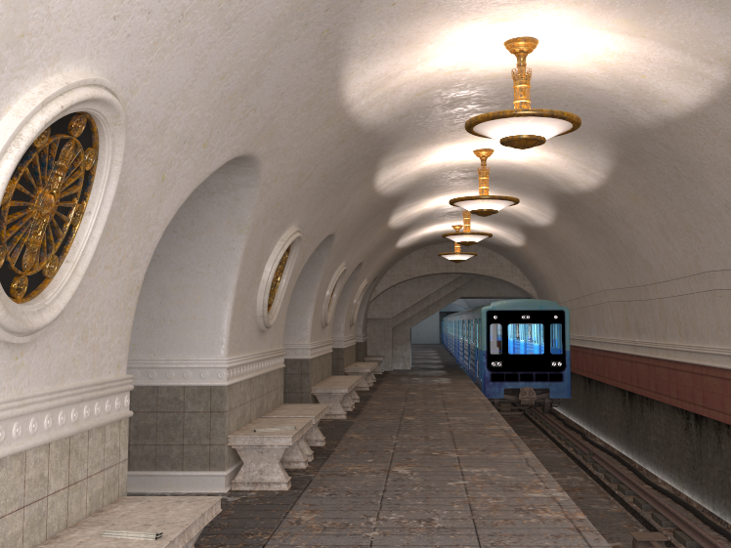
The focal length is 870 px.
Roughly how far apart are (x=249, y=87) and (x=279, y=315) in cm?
552

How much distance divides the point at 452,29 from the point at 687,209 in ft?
15.4

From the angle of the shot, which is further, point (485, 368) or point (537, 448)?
point (485, 368)

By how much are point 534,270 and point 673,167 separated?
573 inches

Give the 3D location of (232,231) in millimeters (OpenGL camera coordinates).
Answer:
(-1210, 384, -7922)

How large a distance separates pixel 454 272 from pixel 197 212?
19294mm

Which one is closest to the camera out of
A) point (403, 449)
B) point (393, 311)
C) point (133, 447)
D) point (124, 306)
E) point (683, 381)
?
point (124, 306)

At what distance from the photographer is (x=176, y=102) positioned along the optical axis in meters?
4.83

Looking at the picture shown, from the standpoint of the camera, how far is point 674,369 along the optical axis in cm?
1282

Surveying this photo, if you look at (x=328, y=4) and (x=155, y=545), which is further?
(x=328, y=4)

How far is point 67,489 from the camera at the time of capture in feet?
15.0

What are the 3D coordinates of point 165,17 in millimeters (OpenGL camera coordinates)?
(-943, 1214, -4088)

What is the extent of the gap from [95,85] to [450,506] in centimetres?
493

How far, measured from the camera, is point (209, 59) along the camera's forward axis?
4829mm

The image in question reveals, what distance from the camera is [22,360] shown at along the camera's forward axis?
13.3 ft

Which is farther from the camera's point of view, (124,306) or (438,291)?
(438,291)

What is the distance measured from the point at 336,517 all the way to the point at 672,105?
4.87 meters

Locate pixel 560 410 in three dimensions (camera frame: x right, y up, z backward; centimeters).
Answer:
(550, -385, -2440)

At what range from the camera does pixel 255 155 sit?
6836mm

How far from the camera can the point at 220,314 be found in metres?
8.20

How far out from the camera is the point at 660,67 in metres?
7.42

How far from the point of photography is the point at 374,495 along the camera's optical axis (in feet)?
25.9

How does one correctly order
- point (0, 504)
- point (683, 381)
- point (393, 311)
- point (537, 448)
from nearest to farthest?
point (0, 504) < point (683, 381) < point (537, 448) < point (393, 311)
